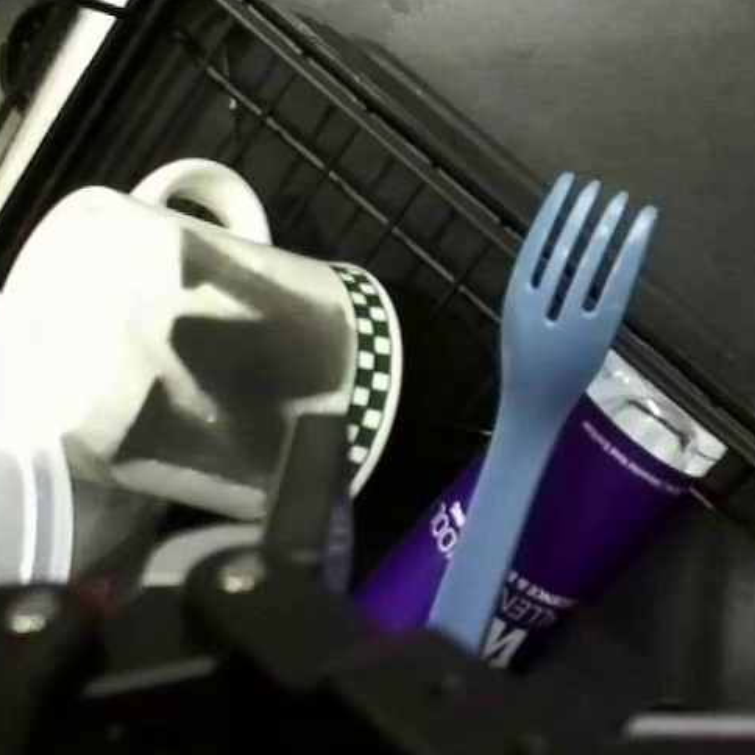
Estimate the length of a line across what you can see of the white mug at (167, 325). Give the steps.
True size ≈ 11.0 cm
Opposite edges: (5, 283), (397, 385)
Size in the image = sqrt((397 - 5)^2 + (385 - 283)^2) = 405 px
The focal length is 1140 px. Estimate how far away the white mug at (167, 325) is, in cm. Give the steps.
Distance from the camera = focal length * true size / size in the image = 1140 * 11.0 / 405 = 31.0 cm
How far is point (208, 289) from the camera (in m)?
0.289
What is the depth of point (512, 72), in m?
0.385
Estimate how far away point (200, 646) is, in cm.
10.8
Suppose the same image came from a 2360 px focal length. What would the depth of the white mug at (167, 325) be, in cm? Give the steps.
Distance from the camera = focal length * true size / size in the image = 2360 * 11.0 / 405 = 64.1 cm
